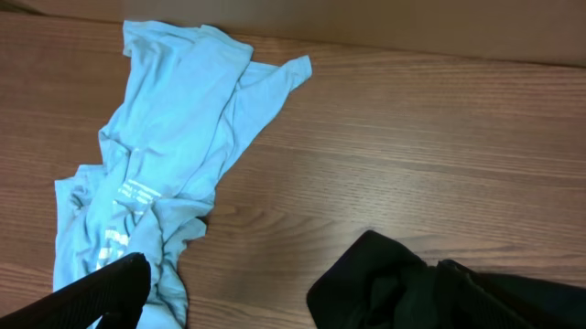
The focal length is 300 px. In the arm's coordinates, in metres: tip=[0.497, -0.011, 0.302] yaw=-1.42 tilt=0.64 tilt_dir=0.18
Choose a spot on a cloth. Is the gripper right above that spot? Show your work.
Cloth: pixel (206, 96)
Going straight down, the gripper lands at: (298, 233)
Offset right in the image: about -0.130 m
Offset up in the image: about 0.187 m
Image right, in the arm's axes = (cos(yaw), sin(yaw)) = (cos(-1.42), sin(-1.42)) = (0.150, -0.989)
Image up, in the arm's axes = (-sin(yaw), cos(yaw)) = (0.989, 0.150)
Move = offset right * image right + offset up * image up = -0.130 * (0.150, -0.989) + 0.187 * (0.989, 0.150) = (0.165, 0.157) m
Target = tip + move = (0.497, -0.011) + (0.165, 0.157) = (0.662, 0.146) m
Distance to move = sqrt(0.165^2 + 0.157^2) = 0.228 m
Lined up (within 0.02 m)? 0.228 >= 0.02, so no
